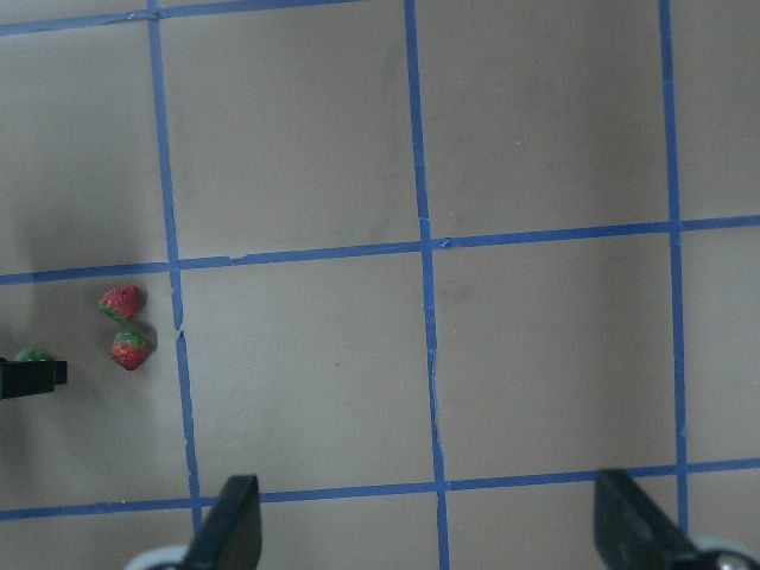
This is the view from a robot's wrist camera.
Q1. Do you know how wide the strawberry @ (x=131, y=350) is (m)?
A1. Roughly 0.034 meters.

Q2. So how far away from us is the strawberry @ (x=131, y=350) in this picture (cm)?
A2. 50.8 centimeters.

